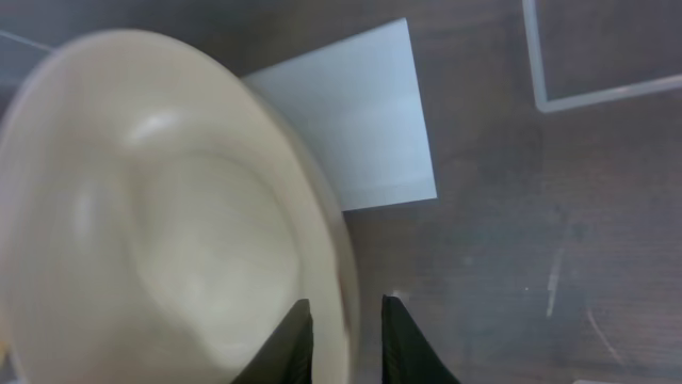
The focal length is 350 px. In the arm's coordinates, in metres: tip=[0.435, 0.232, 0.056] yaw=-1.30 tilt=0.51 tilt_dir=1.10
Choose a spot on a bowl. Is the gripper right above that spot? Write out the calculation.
Bowl: pixel (160, 235)
Going straight down, the gripper lands at: (393, 258)
Gap right in the picture ≈ -0.137 m
Gap up in the picture ≈ 0.000 m
Picture right, in the arm's axes = (cos(yaw), sin(yaw)) = (cos(-1.30), sin(-1.30)) = (0.267, -0.964)
Picture up, in the arm's axes = (-sin(yaw), cos(yaw)) = (0.964, 0.267)
Move = gap right * picture right + gap up * picture up = -0.137 * (0.267, -0.964) + 0.000 * (0.964, 0.267) = (-0.037, 0.132) m
New position = tip + move = (0.435, 0.232) + (-0.037, 0.132) = (0.398, 0.364) m
Length of the move = sqrt((-0.037)^2 + 0.132^2) = 0.137 m
Lined up (within 0.02 m)? 0.137 >= 0.02, so no
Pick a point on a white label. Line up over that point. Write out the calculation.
White label: pixel (352, 117)
Going straight down, the gripper lands at: (393, 258)
Gap right in the picture ≈ -0.019 m
Gap up in the picture ≈ 0.062 m
Picture right, in the arm's axes = (cos(yaw), sin(yaw)) = (cos(-1.30), sin(-1.30)) = (0.267, -0.964)
Picture up, in the arm's axes = (-sin(yaw), cos(yaw)) = (0.964, 0.267)
Move = gap right * picture right + gap up * picture up = -0.019 * (0.267, -0.964) + 0.062 * (0.964, 0.267) = (0.055, 0.035) m
New position = tip + move = (0.435, 0.232) + (0.055, 0.035) = (0.490, 0.267) m
Length of the move = sqrt(0.055^2 + 0.035^2) = 0.065 m
Lined up before moving (within 0.02 m)? 0.065 >= 0.02, so no
